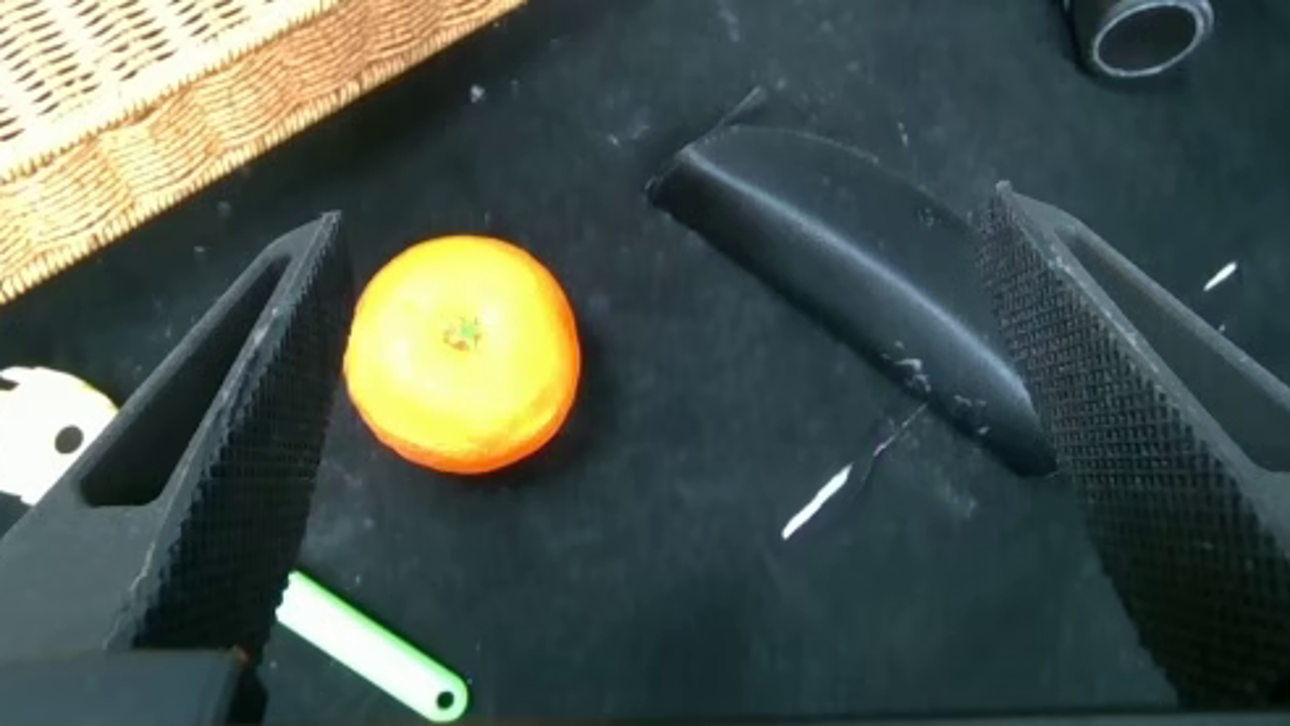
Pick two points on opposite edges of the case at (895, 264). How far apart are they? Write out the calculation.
True span ≈ 6.0 cm
Endpoints: (843, 337), (937, 207)
Apparent span = √((937 − 843)² + (337 − 207)²) = 160 px
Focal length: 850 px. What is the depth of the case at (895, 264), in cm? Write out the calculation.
Distance = focal length × true span / apparent span = 850 × 6.0 / 160 = 31.9 cm
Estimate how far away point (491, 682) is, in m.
0.265
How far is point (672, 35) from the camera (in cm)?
35.7
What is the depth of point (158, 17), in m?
0.316
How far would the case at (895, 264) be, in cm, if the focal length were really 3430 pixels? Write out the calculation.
Distance = focal length × true span / apparent span = 3430 × 6.0 / 160 = 128.6 cm
